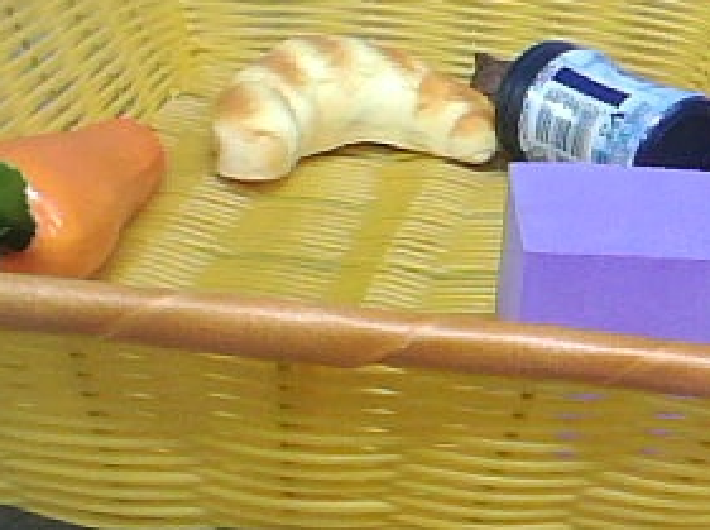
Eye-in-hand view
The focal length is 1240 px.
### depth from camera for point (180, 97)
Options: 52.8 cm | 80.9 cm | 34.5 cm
52.8 cm

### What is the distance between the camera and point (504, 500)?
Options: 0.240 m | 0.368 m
0.240 m

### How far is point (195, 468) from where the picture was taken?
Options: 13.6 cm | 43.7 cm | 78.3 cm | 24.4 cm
24.4 cm

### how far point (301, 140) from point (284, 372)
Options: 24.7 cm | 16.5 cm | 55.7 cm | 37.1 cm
24.7 cm

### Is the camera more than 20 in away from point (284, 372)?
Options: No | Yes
No

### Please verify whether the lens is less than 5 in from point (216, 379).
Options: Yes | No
No

